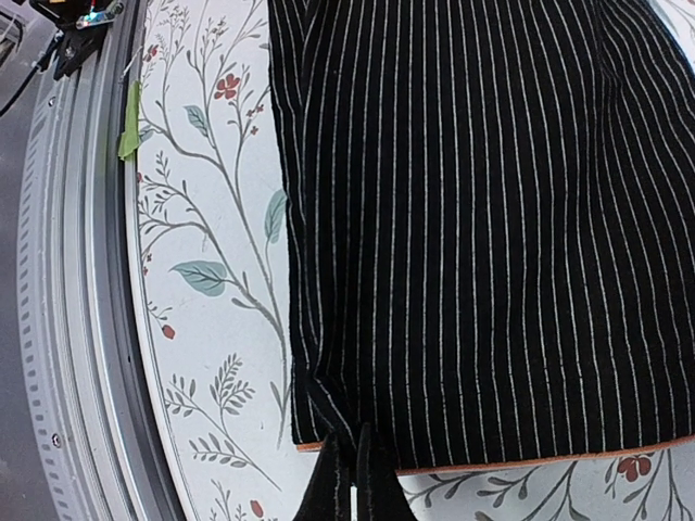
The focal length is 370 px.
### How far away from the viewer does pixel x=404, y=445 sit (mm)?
I'd estimate 109 millimetres.

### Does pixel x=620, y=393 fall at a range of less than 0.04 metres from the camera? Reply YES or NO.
NO

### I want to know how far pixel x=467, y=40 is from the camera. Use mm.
I'd estimate 119 millimetres.

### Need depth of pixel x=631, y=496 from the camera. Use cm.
Estimated at 8.5 centimetres.

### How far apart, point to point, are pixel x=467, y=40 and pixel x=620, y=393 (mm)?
133 millimetres

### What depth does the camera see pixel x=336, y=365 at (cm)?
12.0 centimetres or so.

